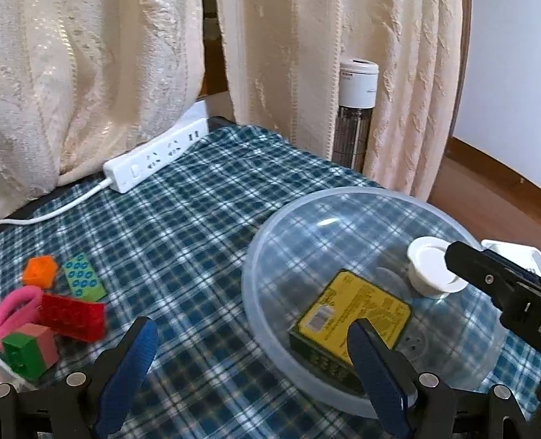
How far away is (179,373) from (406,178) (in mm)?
1273

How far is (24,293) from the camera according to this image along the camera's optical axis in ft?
0.659

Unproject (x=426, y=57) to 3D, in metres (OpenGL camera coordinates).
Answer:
(0.595, 0.624, -0.847)

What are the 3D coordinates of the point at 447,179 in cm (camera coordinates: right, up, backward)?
(130.1, 31.3, -181.2)

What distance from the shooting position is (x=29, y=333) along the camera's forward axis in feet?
0.510

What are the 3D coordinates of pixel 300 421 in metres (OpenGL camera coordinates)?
(0.022, -0.129, -0.152)

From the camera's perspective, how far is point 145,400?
0.158 m

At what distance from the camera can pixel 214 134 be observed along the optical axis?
0.447 meters

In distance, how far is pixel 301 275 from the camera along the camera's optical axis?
249 millimetres

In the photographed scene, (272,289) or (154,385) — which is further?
(272,289)

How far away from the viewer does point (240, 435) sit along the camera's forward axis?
0.144 meters

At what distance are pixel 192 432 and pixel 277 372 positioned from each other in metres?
0.073

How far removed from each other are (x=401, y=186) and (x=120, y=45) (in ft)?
4.052

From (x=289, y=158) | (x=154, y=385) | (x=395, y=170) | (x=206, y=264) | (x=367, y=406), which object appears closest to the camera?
(x=367, y=406)

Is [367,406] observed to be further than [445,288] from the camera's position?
No

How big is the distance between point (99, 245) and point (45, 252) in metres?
0.084

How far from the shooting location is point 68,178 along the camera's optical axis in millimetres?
357

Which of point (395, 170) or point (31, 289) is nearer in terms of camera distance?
point (31, 289)

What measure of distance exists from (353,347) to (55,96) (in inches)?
16.83

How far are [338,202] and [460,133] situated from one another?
7.853 feet

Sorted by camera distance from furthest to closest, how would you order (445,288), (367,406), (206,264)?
(206,264) → (445,288) → (367,406)

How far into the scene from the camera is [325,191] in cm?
28.7

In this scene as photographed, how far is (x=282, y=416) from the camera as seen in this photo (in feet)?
0.507
